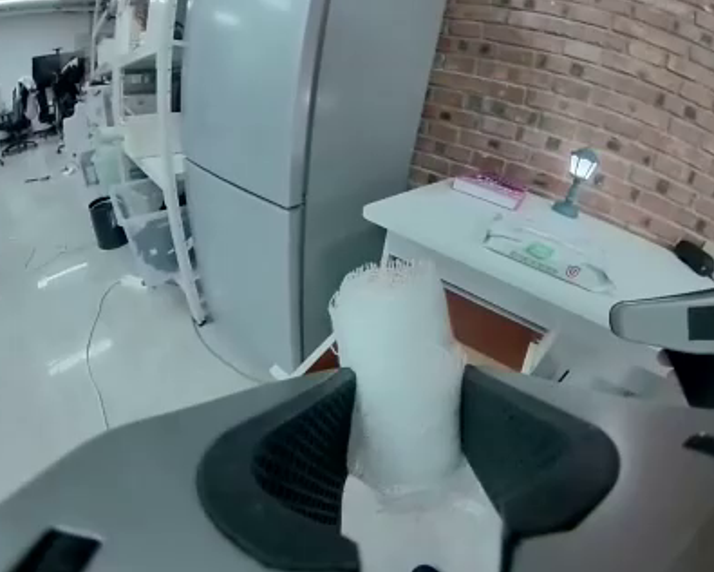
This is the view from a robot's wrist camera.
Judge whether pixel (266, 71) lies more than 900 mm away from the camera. No
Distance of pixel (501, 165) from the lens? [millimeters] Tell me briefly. Pixel (501, 165) is at a depth of 731 mm.
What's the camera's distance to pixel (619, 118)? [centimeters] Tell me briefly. The range from the camera to pixel (619, 118) is 45.2 cm.
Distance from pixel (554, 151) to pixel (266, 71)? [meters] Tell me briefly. The segment joining pixel (266, 71) and pixel (554, 151) has a length of 0.787 m.
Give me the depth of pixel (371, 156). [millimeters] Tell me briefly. The z-distance from the camera to pixel (371, 156) is 651 mm.
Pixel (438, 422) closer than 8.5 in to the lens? Yes
